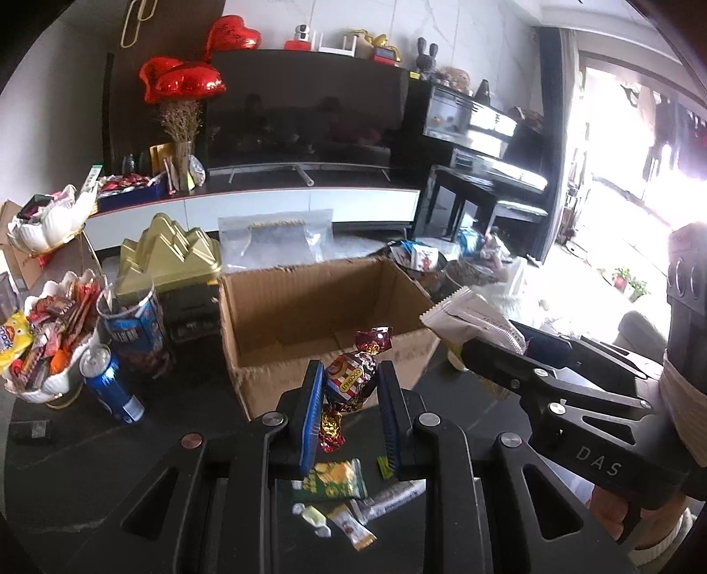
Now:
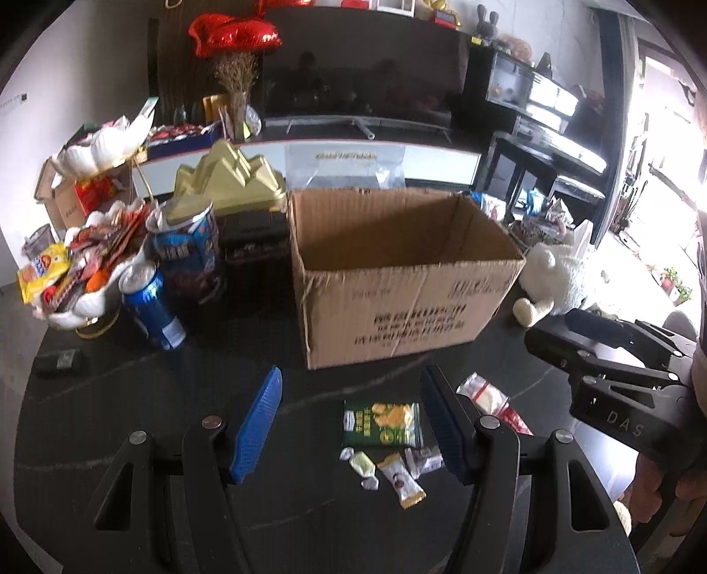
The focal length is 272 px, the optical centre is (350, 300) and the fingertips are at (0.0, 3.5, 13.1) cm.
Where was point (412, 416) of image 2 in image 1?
[353, 471]
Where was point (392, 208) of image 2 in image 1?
[318, 282]
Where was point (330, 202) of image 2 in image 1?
[259, 284]
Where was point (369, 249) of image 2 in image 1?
[301, 320]
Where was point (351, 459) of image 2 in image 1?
[303, 513]
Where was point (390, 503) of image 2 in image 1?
[344, 546]
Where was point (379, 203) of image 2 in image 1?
[305, 279]
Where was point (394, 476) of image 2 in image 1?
[343, 524]
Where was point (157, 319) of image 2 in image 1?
[118, 398]
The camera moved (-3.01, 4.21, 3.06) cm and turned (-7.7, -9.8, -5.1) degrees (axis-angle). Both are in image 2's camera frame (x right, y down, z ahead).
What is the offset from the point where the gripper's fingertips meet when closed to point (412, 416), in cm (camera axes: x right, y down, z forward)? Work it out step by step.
Match in image 1: (353, 471)
Lens distortion: too large to triangulate
Depth ≈ 27.1 cm
Right of the camera ≈ 6.7 cm
Down from the camera ≈ 12.7 cm
From the fingertips = (right, down, depth) - fingertips = (6.7, 12.7, 27.1) - (0.0, 3.5, 13.1) = (6.7, 9.2, 14.0) cm
Would the fingertips close on that exact spot? no
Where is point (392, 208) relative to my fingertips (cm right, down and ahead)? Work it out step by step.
Match in image 1: (318, 282)
Lens distortion: too large to triangulate
Depth ≈ 33.1 cm
Right of the camera ≈ 5.4 cm
Down from the camera ≈ -11.8 cm
From the fingertips = (right, down, depth) - fingertips = (5.4, -11.8, 33.1) - (0.0, 3.5, 13.1) = (5.4, -15.3, 20.0) cm
Would the fingertips close on that exact spot? no
